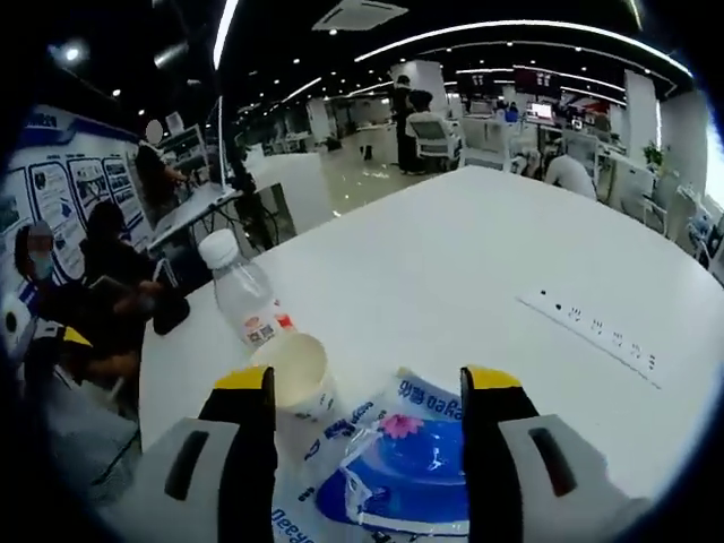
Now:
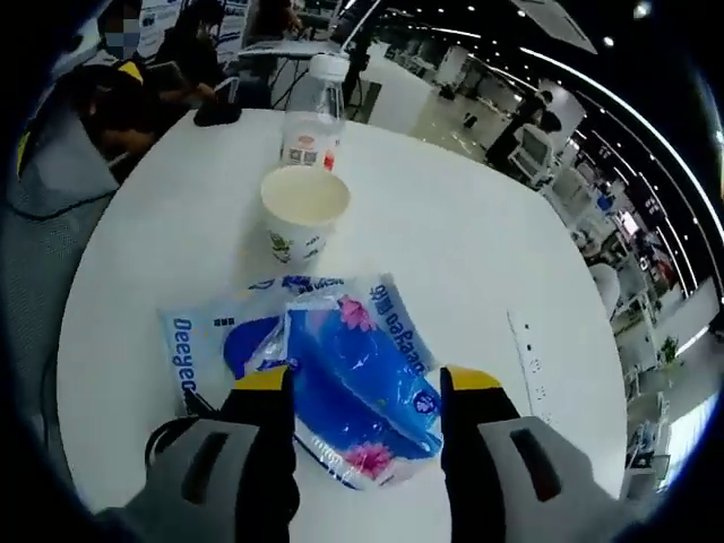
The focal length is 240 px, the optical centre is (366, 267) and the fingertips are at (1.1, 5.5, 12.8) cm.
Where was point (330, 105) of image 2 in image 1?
[247, 280]
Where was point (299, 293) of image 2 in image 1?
[344, 439]
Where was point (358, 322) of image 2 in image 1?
[406, 430]
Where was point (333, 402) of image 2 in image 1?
[434, 496]
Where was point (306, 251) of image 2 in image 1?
[324, 407]
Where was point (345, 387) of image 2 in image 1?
[434, 482]
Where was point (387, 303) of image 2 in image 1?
[418, 392]
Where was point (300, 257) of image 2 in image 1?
[324, 412]
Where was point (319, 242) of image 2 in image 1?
[328, 394]
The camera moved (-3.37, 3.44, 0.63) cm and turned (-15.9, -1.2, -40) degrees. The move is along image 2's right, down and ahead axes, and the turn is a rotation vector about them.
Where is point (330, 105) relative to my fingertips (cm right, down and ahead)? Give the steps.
In image 1: (247, 280)
Lens distortion: too large to triangulate
Depth ≈ 16.7 cm
Right of the camera ≈ -3.0 cm
Down from the camera ≈ -13.6 cm
Offset = (right, down, depth) - fingertips = (-3.0, -13.6, 16.7) - (1.1, 5.5, 12.8) = (-4.1, -19.1, 3.9) cm
Between the fingers? no
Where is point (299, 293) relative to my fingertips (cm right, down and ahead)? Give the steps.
In image 1: (344, 439)
Lens distortion: too large to triangulate
Depth ≈ 20.6 cm
Right of the camera ≈ -6.0 cm
Down from the camera ≈ 2.3 cm
Offset = (right, down, depth) - fingertips = (-6.0, 2.3, 20.6) - (1.1, 5.5, 12.8) = (-7.1, -3.2, 7.8) cm
Between the fingers? no
